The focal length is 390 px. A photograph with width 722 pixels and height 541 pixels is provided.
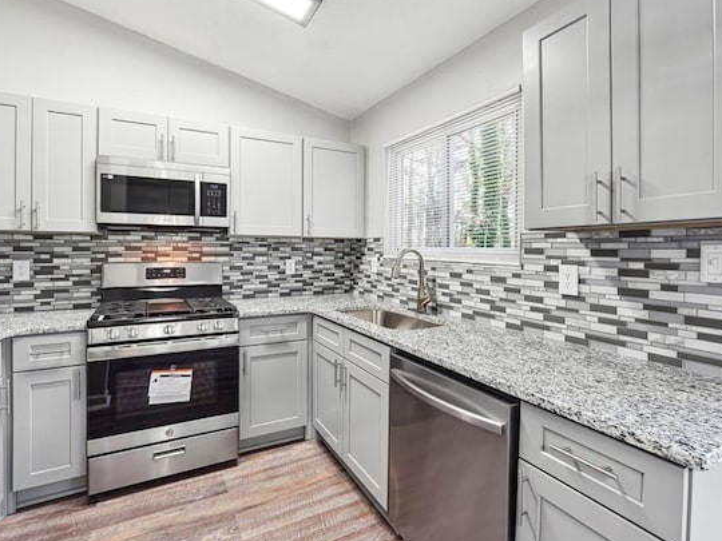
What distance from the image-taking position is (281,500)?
2.05m

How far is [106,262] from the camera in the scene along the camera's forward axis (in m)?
2.48

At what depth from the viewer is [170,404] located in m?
2.12

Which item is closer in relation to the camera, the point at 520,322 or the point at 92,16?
the point at 520,322

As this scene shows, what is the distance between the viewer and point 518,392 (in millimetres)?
1133

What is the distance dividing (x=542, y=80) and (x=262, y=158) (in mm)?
1860

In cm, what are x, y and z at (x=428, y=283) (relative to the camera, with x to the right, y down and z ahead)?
(42, 8, 247)

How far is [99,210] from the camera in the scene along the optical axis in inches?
85.8

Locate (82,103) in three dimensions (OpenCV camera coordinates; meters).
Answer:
(-1.78, -1.07, 2.39)

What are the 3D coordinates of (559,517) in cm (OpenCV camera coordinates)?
(52, 65, 105)

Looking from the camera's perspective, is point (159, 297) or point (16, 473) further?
point (159, 297)

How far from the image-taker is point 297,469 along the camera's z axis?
7.65ft

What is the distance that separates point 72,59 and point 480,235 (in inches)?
108

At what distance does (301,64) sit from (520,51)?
141cm

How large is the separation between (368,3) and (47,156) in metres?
1.93

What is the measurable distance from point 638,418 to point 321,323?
178cm

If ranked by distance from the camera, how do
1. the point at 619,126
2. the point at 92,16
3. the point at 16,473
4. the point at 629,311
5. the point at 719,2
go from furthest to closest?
1. the point at 92,16
2. the point at 16,473
3. the point at 629,311
4. the point at 619,126
5. the point at 719,2

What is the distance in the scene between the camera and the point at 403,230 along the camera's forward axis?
2874mm

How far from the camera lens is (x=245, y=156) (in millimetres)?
2645

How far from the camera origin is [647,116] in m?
1.13

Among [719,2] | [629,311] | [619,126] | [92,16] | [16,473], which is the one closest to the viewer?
[719,2]

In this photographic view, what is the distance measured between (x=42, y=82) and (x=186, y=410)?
2193mm

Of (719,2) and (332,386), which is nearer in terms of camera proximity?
(719,2)
